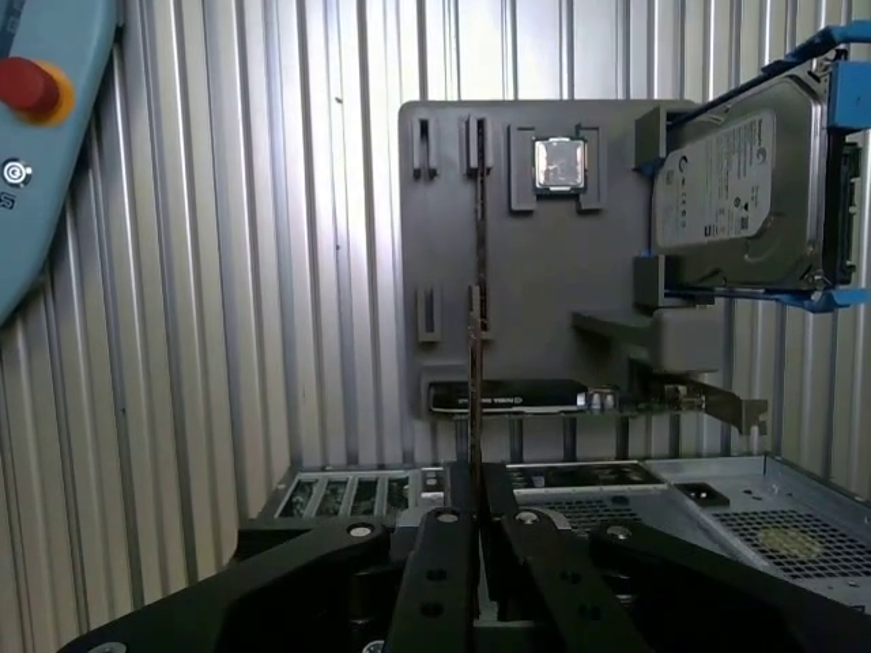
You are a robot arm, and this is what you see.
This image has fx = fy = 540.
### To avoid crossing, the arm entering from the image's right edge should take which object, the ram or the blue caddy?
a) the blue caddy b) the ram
a) the blue caddy

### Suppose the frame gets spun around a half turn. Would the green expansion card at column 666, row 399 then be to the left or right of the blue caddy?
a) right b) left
a) right

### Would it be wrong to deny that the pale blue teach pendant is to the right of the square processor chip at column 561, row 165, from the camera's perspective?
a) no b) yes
a) no

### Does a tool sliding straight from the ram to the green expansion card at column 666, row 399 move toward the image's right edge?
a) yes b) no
a) yes

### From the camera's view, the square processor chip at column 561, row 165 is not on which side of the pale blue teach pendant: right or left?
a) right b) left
b) left

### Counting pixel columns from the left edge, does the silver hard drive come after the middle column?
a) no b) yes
b) yes

